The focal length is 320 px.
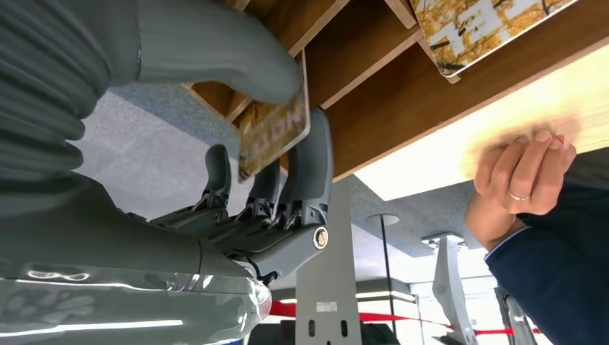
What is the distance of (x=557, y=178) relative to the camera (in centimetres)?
33.1

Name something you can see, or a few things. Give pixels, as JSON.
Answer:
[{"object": "small yellow-brown patterned card", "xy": [276, 134]}]
